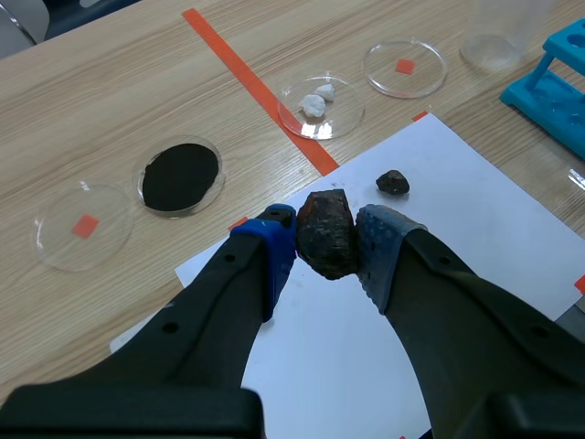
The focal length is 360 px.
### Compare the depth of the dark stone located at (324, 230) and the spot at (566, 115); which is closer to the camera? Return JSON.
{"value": "dark stone located at (324, 230)"}

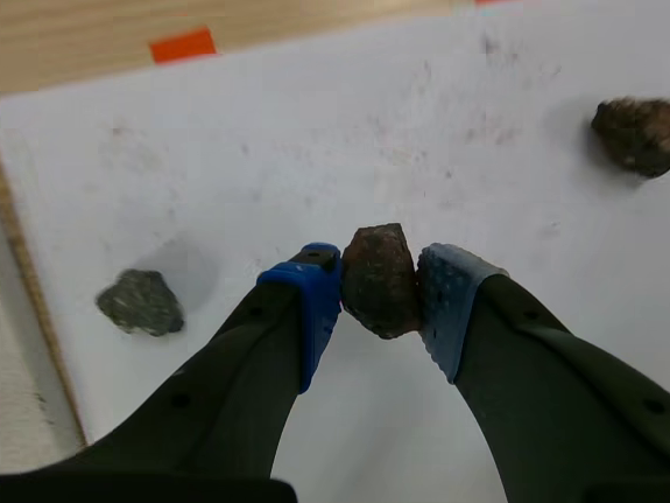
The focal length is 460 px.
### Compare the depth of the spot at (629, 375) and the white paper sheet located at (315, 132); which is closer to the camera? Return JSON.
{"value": "spot at (629, 375)"}

